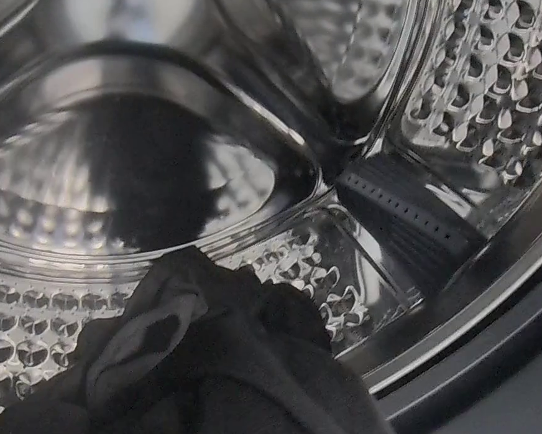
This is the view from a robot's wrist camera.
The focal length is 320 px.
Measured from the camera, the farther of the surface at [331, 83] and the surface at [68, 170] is the surface at [331, 83].
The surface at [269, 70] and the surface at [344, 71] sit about 8.0 cm from each other.
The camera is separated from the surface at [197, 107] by 23.7 cm.
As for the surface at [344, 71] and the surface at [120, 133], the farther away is the surface at [344, 71].
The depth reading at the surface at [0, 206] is 20.9 cm.
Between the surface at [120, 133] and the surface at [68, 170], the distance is 4.9 cm.
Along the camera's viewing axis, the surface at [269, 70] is 24.7 cm out.
